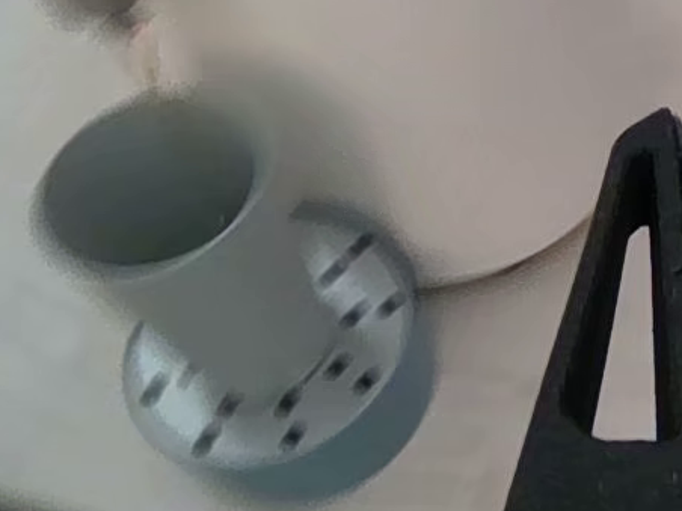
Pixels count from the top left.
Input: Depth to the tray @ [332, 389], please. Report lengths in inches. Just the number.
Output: 15.8
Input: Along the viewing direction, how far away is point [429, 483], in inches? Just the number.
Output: 16.4
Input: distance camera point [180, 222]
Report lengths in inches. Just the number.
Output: 15.5
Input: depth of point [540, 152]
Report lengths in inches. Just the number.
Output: 15.6
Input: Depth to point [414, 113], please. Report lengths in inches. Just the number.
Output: 14.4
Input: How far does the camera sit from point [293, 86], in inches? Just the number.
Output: 14.4
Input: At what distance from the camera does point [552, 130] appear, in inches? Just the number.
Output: 15.3
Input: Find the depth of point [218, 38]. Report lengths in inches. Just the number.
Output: 14.0
